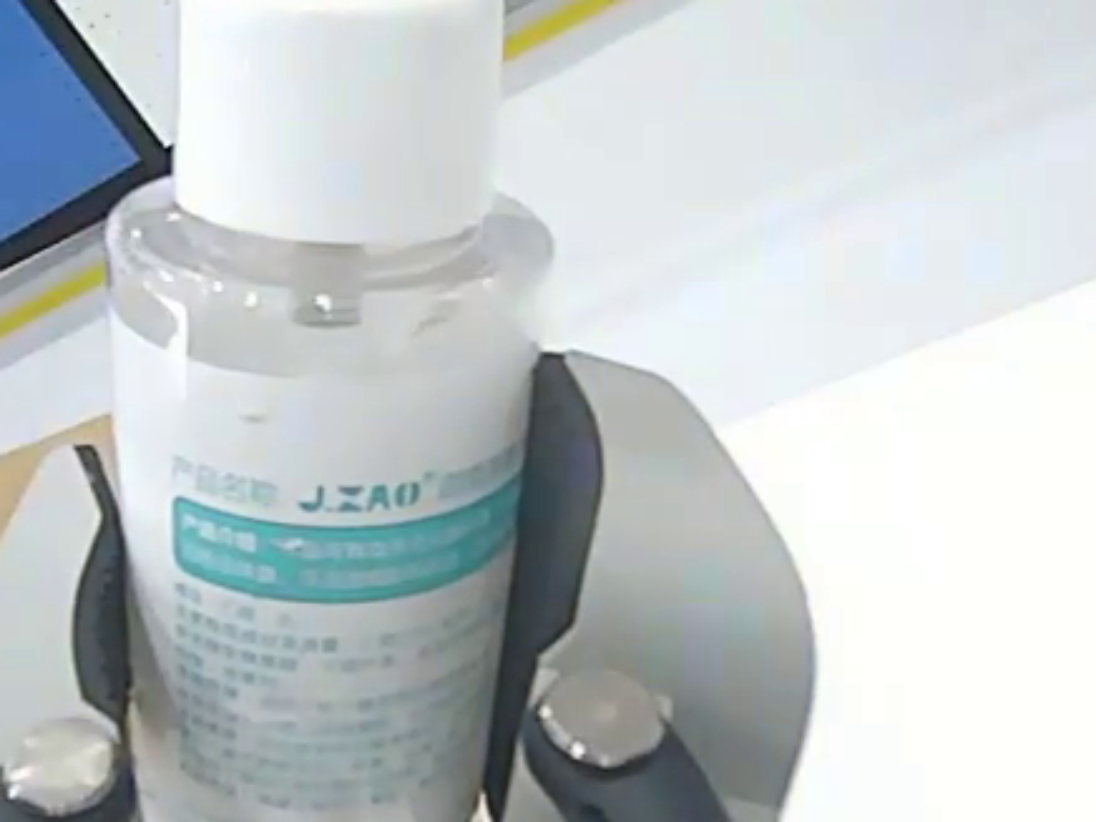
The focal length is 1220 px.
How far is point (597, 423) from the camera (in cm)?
10.0
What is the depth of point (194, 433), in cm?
9.6
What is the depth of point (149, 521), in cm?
10.4
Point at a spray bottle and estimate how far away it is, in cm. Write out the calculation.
Pixel: (317, 295)
Opposite edges: (115, 336), (527, 319)
Size in pixels = sqrt((527 - 115)**2 + (336 - 319)**2) = 412 px
Physical size ~ 3.3 cm
Distance = focal length * physical size / size in pixels = 1220 * 3.3 / 412 = 9.8 cm
